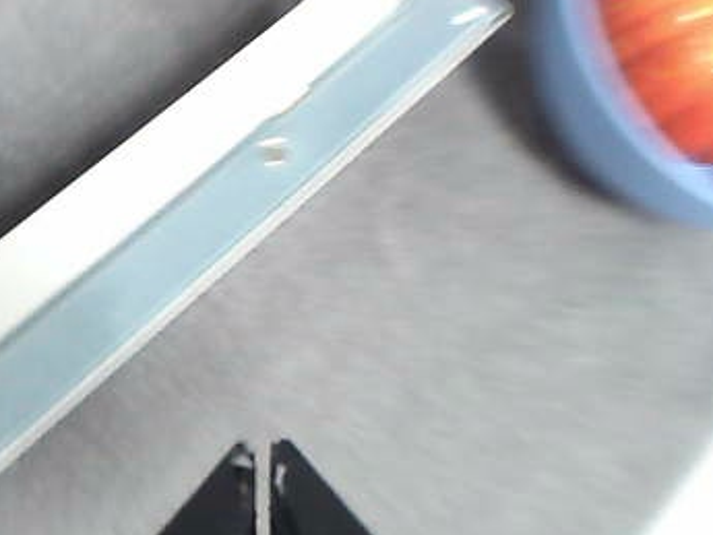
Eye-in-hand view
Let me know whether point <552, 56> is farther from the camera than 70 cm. no
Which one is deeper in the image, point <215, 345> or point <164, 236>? point <215, 345>
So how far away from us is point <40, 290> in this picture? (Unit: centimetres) around 21.4 cm
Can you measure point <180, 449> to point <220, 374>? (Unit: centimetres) around 2.4 cm
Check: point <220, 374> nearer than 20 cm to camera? no
